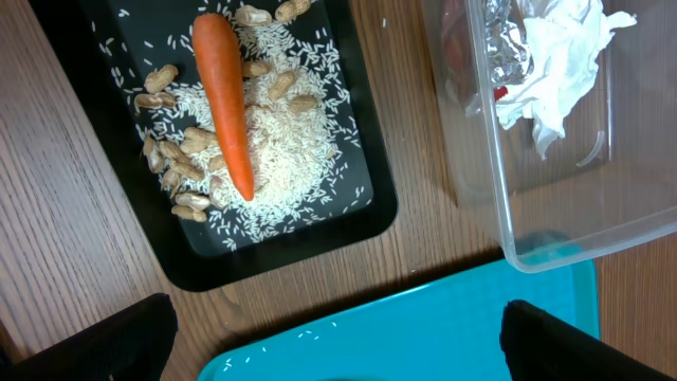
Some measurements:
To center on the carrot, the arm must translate left.
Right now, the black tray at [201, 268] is twenty-three centimetres from the gripper tips.
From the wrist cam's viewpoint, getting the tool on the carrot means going up.
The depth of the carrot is twenty-three centimetres.
